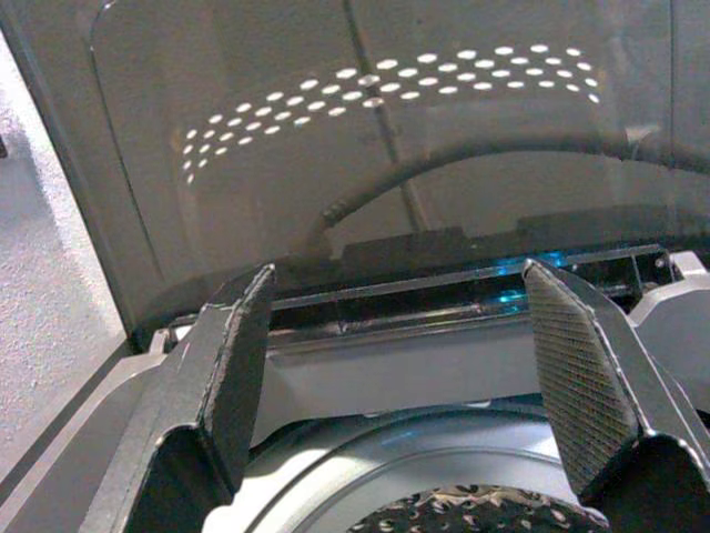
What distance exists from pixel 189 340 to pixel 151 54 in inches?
10.37

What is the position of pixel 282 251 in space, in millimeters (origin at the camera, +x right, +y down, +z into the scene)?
(-53, -11, 331)

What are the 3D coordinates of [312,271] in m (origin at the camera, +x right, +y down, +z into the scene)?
(-0.031, 0.004, 0.337)

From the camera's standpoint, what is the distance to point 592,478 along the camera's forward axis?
0.075m

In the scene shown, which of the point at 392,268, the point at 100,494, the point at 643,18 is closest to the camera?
the point at 100,494

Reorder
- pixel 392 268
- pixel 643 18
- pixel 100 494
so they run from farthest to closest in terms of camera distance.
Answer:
pixel 392 268 > pixel 643 18 > pixel 100 494

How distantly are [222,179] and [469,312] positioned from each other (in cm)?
19.4

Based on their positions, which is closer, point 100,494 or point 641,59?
point 100,494

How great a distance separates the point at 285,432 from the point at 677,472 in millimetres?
358

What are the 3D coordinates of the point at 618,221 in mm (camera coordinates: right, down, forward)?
(179, -31, 302)

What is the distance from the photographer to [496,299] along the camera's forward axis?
0.313m

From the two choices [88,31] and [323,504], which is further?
[323,504]

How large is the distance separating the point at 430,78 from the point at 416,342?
17.5 cm

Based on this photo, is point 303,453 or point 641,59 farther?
point 303,453

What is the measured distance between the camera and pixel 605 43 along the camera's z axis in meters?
0.260

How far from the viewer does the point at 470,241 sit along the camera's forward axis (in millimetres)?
320

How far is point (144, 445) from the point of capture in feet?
0.212

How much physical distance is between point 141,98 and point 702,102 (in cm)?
34.7

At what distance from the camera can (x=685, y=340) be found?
27.8 centimetres

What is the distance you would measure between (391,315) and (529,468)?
0.709 feet

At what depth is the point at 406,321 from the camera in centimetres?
32.2

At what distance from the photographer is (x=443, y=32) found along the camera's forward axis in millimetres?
263

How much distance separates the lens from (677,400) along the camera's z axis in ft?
0.221
